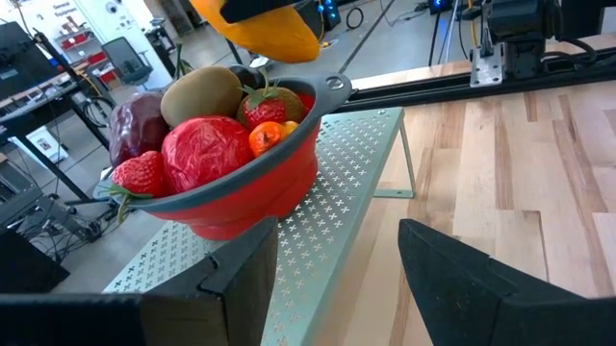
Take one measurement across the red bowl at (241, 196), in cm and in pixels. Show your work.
Physical span: about 17.6 cm
Edge pixels: (191, 227), (350, 80)
Span in pixels = sqrt((350 - 191)^2 + (227 - 80)^2) = 217 px
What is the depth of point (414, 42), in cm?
320.0
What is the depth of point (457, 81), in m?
0.602
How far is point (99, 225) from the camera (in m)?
2.635
